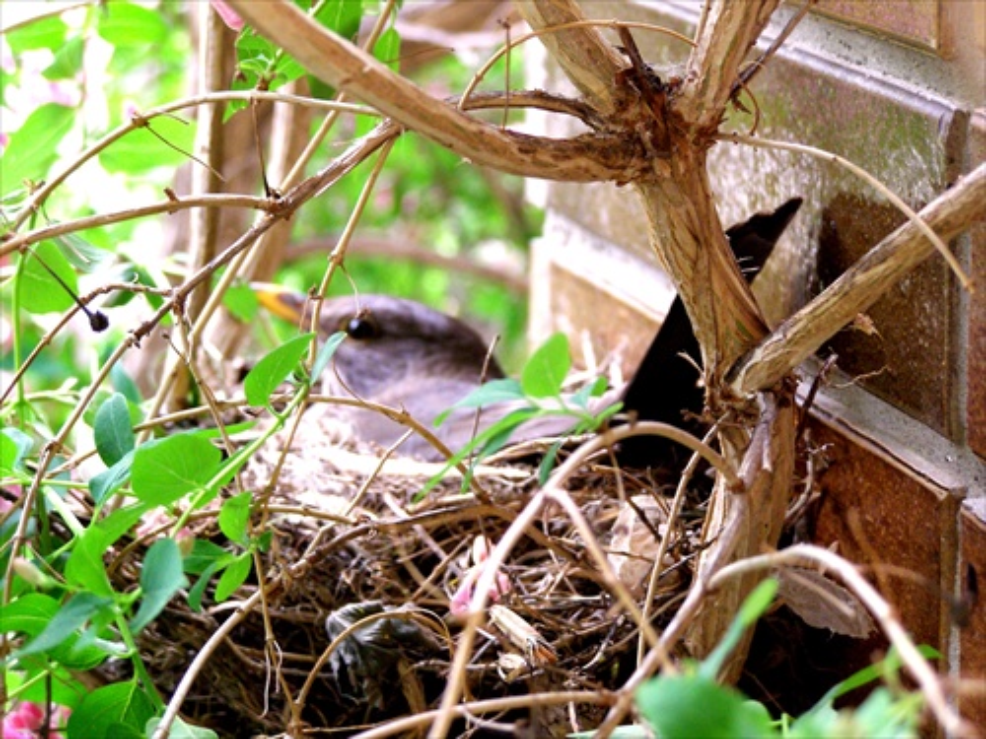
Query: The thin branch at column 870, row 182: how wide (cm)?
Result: Around 0.3 centimeters.
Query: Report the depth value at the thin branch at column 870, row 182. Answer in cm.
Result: Around 63.5 centimeters.
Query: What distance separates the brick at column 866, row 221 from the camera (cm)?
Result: Around 78.0 centimeters.
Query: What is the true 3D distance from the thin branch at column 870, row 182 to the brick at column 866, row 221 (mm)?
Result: Around 146 millimeters.
